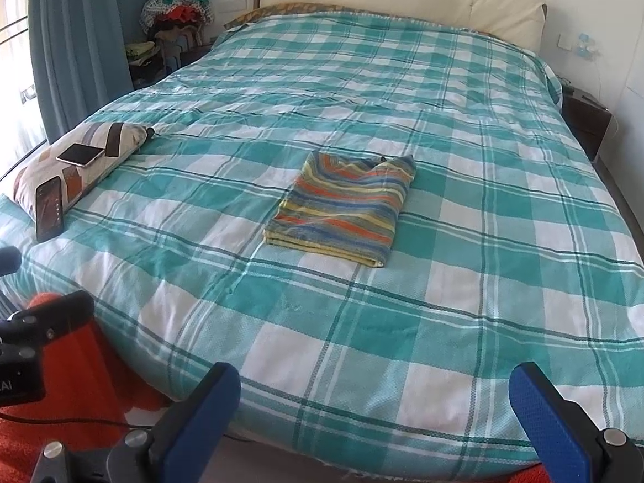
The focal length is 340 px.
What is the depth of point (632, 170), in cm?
140.7
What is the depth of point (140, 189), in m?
0.568
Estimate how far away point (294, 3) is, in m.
1.450
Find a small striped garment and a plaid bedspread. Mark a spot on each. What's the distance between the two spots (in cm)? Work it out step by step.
Small striped garment: pixel (341, 207), depth ~ 52.5 cm
Plaid bedspread: pixel (381, 372), depth ~ 36.0 cm
Gap across the image ~ 21.6 cm
Depth gap = 52.5 - 36.0 = 16.5 cm
Total distance = sqrt(gap across the image**2 + depth gap**2) = sqrt(21.6**2 + 16.5**2) = 27.2 cm
